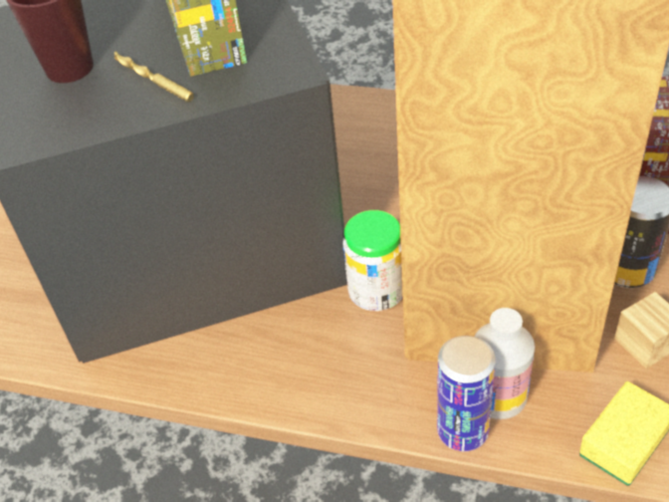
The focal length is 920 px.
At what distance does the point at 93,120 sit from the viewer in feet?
2.845

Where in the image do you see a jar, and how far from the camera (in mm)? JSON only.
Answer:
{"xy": [373, 260], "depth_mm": 1002}

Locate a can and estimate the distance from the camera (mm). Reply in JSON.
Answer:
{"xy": [465, 392], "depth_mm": 854}

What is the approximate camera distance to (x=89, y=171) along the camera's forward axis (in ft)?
2.828

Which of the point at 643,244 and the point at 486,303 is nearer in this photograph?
the point at 486,303

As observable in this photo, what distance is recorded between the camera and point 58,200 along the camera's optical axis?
0.874m

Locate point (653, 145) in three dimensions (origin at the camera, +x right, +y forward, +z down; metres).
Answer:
(0.352, 1.016, -0.116)

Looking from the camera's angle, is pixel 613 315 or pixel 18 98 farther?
pixel 613 315

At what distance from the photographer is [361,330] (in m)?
1.052

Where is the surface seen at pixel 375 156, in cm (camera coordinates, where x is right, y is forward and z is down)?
(5.6, 124.8, -12.8)

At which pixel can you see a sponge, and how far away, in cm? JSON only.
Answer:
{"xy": [627, 433], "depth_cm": 89.9}

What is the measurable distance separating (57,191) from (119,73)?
5.49 inches

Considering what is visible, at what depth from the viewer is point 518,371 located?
900 millimetres

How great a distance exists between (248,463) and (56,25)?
114.9 centimetres

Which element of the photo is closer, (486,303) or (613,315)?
(486,303)

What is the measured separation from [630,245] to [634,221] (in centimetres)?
3.7

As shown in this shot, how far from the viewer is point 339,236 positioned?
103.5 cm

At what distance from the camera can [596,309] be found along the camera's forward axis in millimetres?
912

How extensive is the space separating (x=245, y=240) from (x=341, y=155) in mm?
307

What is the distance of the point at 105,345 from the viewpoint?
3.412ft
